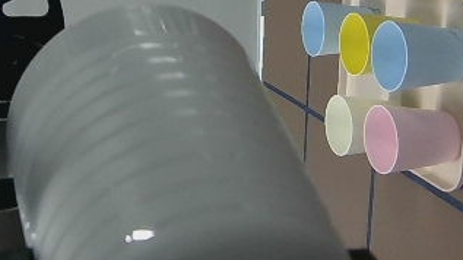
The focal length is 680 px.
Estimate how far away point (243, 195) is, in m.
0.125
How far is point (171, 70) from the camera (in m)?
0.154
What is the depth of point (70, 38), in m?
0.170
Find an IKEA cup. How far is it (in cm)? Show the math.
Position in the image: (403, 138)
Edge pixels: (364, 139), (460, 139)
Apparent size = 460 - 364 = 96 px
Real size: about 10.2 cm
Depth = focal length * real size / apparent size = 680 * 10.2 / 96 = 72.2 cm
